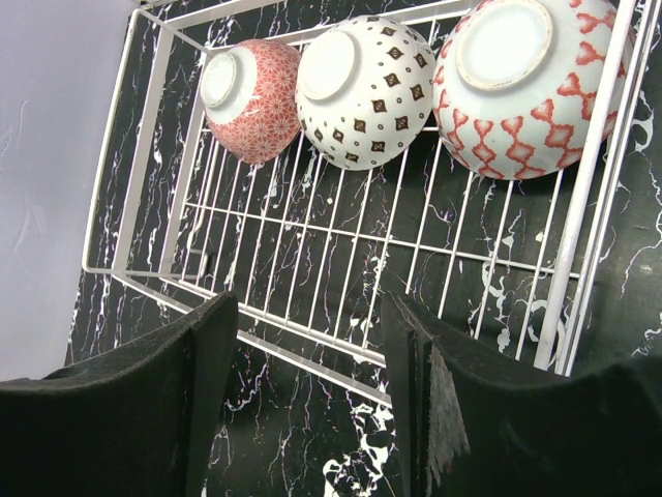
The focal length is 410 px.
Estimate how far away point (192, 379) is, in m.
0.096
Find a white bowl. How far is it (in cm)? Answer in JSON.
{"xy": [364, 82], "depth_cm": 26.9}
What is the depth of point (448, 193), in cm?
32.6
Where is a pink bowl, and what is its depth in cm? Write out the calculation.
Location: (249, 80)
Endpoints: (250, 39), (250, 163)
Size in the image = 163 - 39 = 124 px
Actual size ≈ 10.6 cm
Distance from the camera = focal length · actual size / size in the image = 410 · 10.6 / 124 = 35.0 cm
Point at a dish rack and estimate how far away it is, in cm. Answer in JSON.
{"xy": [201, 271], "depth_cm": 49.6}
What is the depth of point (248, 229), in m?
0.459
